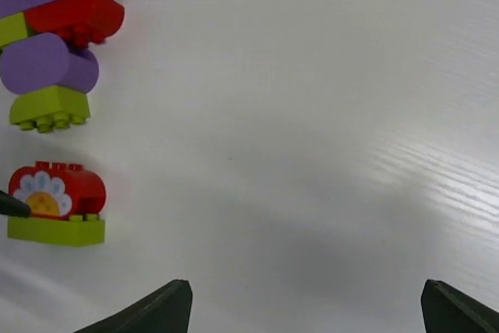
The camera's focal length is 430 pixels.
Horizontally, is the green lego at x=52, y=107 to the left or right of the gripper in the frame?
left
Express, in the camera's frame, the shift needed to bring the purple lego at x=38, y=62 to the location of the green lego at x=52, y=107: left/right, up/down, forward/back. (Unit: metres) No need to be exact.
right 0.01 m; down 0.03 m; forward 0.00 m
